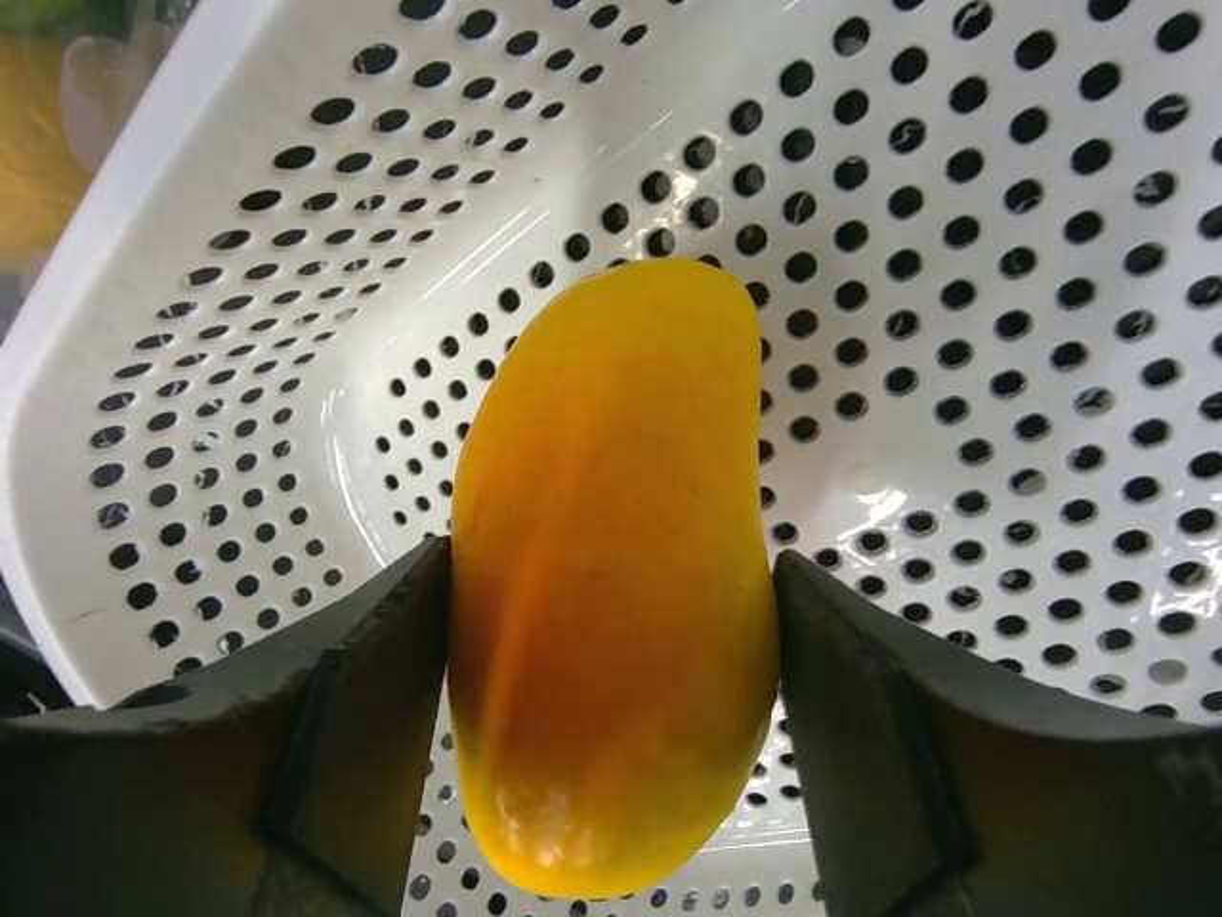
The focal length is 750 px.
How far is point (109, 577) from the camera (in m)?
0.186
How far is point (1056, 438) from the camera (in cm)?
15.4
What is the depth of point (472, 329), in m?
0.198
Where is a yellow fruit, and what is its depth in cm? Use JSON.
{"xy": [613, 612], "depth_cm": 11.8}
